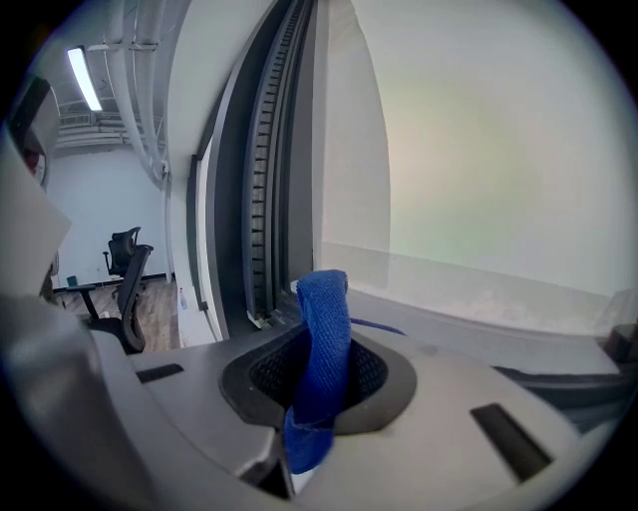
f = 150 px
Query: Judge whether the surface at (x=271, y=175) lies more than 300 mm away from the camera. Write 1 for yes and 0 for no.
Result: 0
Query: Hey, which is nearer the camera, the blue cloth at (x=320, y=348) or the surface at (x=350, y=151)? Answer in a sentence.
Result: The blue cloth at (x=320, y=348) is nearer the lens.
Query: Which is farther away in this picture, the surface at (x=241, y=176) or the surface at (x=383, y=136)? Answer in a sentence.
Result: I'd go with the surface at (x=241, y=176).
